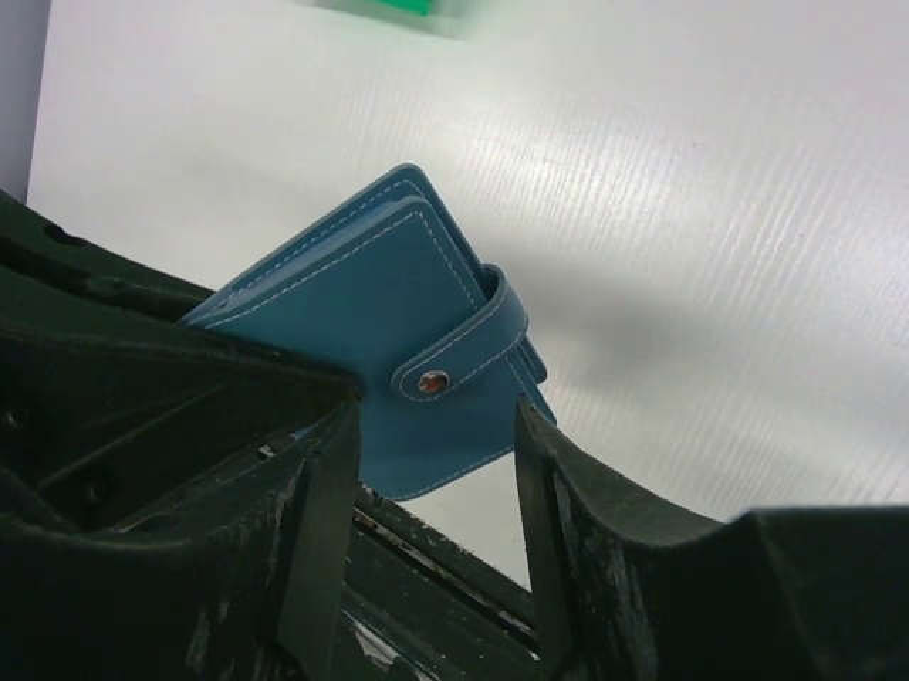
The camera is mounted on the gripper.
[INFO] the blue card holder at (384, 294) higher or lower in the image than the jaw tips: Higher.
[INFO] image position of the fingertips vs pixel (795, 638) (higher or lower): Higher.
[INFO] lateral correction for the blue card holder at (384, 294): Left.
